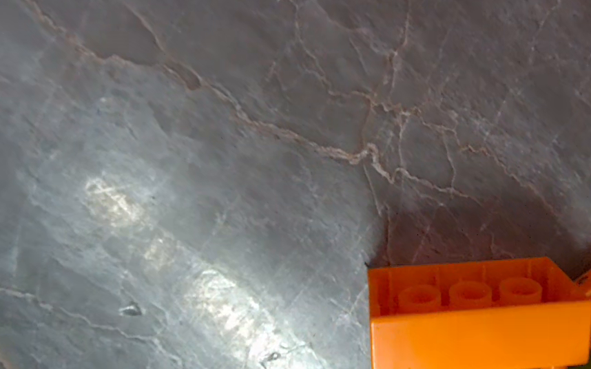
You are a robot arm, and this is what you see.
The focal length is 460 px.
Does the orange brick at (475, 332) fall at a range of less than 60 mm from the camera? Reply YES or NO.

NO

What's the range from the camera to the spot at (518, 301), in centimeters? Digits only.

12.7

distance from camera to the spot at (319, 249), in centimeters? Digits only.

15.7

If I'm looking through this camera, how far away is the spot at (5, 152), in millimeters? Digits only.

164

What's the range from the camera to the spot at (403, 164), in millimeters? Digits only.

148

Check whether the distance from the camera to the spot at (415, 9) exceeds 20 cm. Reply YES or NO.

NO

